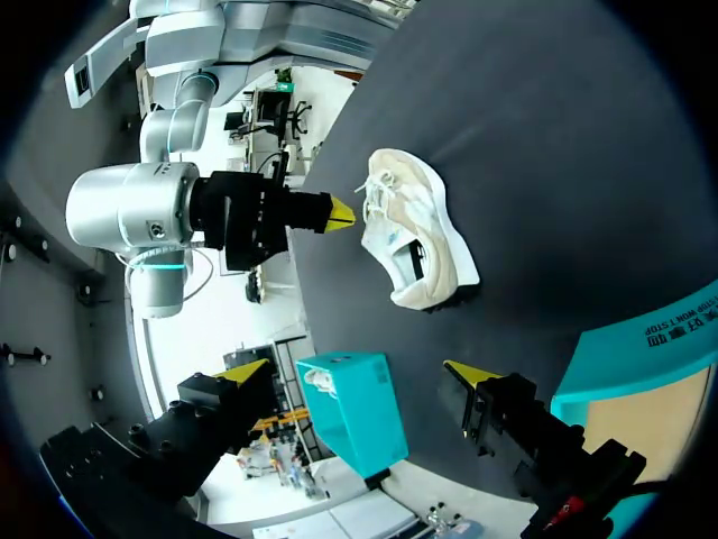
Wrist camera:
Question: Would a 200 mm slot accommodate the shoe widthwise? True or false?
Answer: True.

